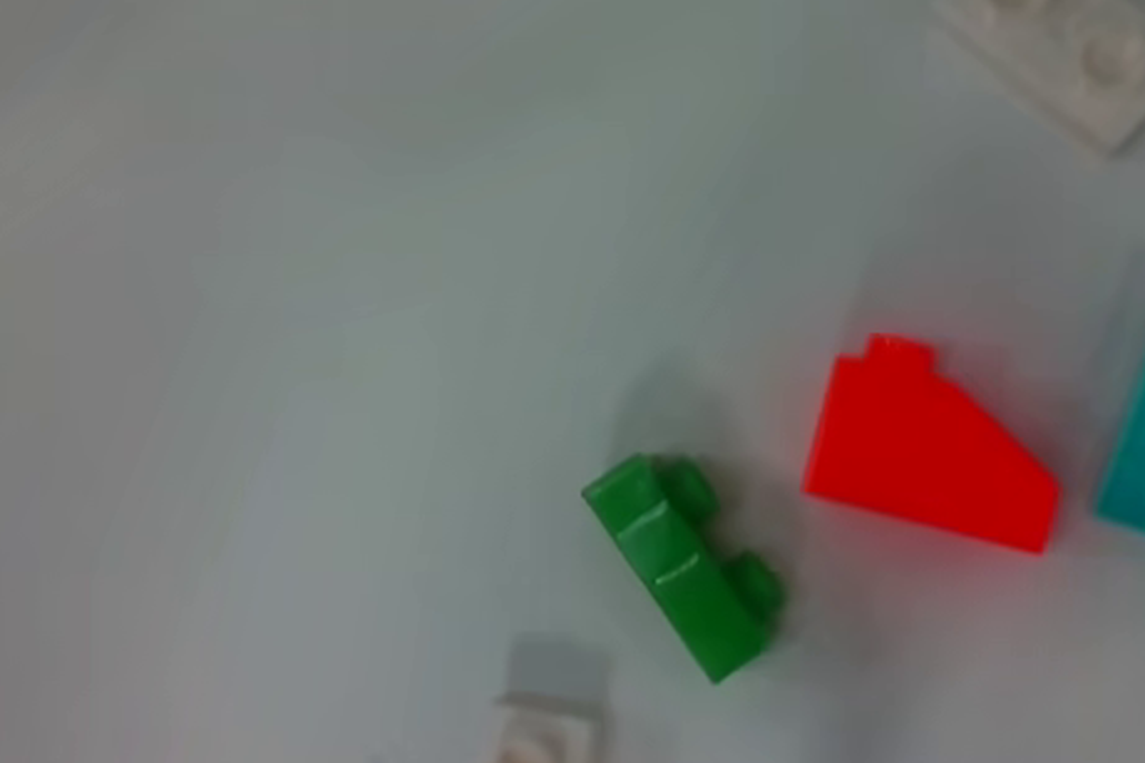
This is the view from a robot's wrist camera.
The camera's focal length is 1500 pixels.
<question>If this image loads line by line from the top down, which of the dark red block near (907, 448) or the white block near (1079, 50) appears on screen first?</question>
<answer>the white block</answer>
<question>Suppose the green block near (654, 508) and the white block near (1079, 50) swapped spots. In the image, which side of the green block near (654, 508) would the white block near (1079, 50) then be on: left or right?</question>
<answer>left</answer>
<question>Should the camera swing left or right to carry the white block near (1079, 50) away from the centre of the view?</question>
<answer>left</answer>
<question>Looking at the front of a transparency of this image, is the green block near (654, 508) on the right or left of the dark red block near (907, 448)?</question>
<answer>left</answer>
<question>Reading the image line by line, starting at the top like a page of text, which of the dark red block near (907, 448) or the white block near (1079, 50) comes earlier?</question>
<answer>the white block</answer>
